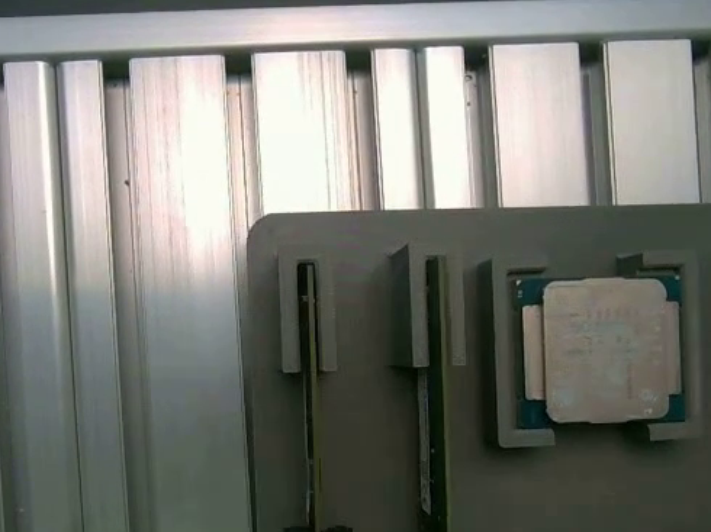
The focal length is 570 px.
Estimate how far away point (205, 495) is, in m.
0.183
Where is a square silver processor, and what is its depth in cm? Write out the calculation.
Position in the image: (607, 331)
Endpoints: (609, 279), (609, 422)
Span in pixels = 422 - 279 = 143 px
Actual span ≈ 4.2 cm
Depth = focal length × actual span / span in pixels = 570 × 4.2 / 143 = 16.7 cm
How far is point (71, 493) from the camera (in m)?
0.183
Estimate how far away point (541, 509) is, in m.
0.178
